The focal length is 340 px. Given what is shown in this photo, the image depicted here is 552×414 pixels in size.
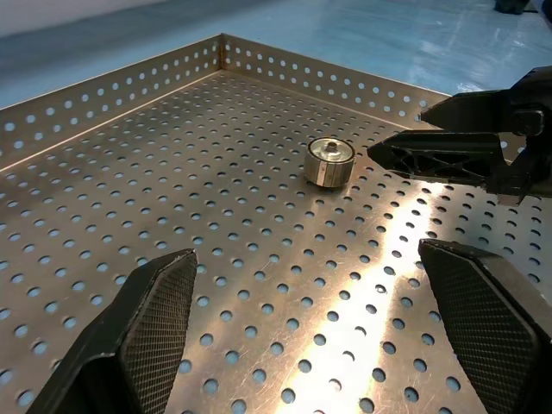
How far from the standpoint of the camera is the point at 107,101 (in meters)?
0.300

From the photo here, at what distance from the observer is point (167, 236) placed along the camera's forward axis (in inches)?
8.24

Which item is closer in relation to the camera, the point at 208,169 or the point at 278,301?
the point at 278,301

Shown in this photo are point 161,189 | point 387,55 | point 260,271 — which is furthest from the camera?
point 387,55

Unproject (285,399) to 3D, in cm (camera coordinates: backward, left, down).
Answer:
(-14.8, -0.4, 8.3)

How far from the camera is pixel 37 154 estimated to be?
261mm

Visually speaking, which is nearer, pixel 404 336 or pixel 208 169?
pixel 404 336

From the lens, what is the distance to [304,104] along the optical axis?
34.8 cm

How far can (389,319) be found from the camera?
0.178 metres

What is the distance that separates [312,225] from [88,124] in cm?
21.4

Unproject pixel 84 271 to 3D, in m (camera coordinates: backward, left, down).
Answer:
(-0.187, 0.106, 0.034)

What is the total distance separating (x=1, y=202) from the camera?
0.221 metres

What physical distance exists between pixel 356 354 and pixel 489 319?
0.339 ft

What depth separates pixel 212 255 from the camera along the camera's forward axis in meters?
0.201

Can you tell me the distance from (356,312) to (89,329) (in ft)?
0.469

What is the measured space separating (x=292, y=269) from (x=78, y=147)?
8.01 inches

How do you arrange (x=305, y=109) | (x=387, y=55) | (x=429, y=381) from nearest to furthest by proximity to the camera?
(x=429, y=381) → (x=305, y=109) → (x=387, y=55)

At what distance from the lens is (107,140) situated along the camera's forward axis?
28.0 centimetres

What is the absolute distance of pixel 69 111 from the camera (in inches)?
10.85

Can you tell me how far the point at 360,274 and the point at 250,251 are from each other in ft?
0.215

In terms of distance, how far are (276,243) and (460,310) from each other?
135 millimetres

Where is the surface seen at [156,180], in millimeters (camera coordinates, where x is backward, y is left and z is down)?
(-245, 86, -21)

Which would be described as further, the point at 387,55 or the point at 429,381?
the point at 387,55
